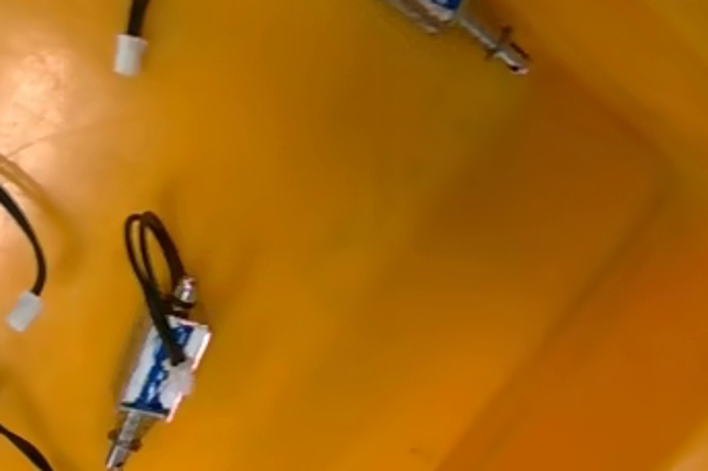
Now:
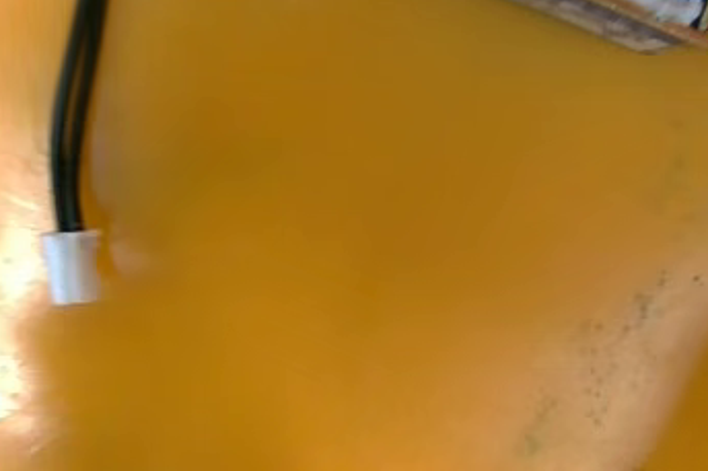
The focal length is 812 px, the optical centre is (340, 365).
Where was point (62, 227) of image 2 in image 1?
[130, 33]
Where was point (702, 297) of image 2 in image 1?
[442, 175]
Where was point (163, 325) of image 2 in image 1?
[162, 108]
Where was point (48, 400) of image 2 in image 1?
[87, 132]
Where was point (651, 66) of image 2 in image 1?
[434, 45]
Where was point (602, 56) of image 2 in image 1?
[411, 32]
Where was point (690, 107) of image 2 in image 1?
[450, 71]
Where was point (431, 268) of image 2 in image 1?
[307, 117]
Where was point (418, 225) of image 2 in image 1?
[306, 92]
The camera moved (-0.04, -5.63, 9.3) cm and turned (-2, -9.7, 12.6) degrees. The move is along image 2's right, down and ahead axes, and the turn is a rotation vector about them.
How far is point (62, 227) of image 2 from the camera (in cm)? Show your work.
In image 1: (130, 33)
Lens distortion: small
Without the rotation = (130, 33) rotated by (2, 9.7, -12.6) degrees = (201, 50)
Shift in y = 50 − 227 = -177 px
Pixels from centre = 50 − 365 = -315 px
Depth = (focal length × move down − pixels from centre × move ahead) ÷ shift = (812 × (-5.63) − (-315) × 9.3) ÷ (-177) = (-4571.56 − (-2929.5)) ÷ (-177) = -1642.06 ÷ (-177) = 9.3 cm
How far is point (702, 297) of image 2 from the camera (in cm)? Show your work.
In image 1: (442, 175)
Lens distortion: small
Without the rotation = (442, 175) rotated by (2, 9.7, -12.6) degrees = (537, 104)
Shift in y = 104 − 297 = -193 px
Pixels from centre = 104 − 365 = -261 px
Depth = (focal length × move down − pixels from centre × move ahead) ÷ shift = (812 × (-5.63) − (-261) × 9.3) ÷ (-193) = (-4571.56 − (-2427.3)) ÷ (-193) = -2144.26 ÷ (-193) = 11.1 cm
